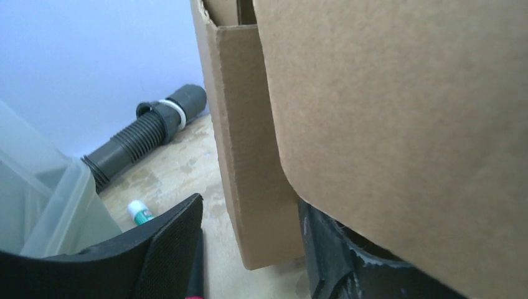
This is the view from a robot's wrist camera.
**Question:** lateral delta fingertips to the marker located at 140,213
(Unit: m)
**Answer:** Roughly 0.132 m left for the marker located at 140,213.

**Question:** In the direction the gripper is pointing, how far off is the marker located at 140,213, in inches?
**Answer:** Close to 2.5 in.

